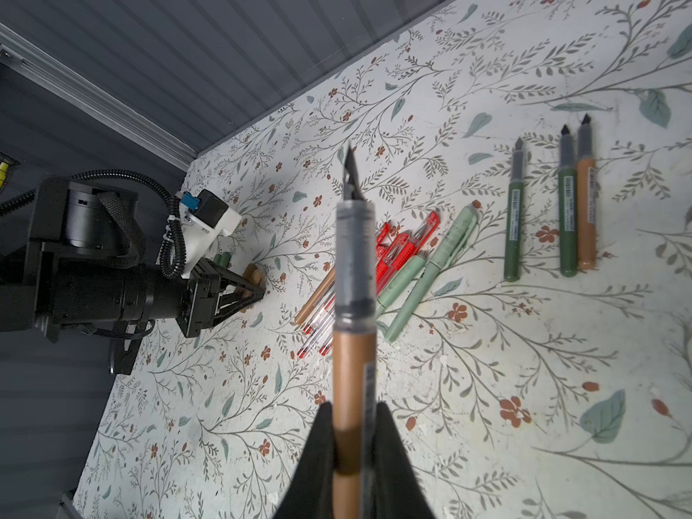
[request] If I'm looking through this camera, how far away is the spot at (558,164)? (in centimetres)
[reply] The spot at (558,164) sits about 23.4 centimetres away.
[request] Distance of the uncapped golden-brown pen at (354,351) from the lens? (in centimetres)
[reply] The uncapped golden-brown pen at (354,351) sits about 7.3 centimetres away.
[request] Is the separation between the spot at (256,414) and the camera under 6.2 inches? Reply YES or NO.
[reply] NO.
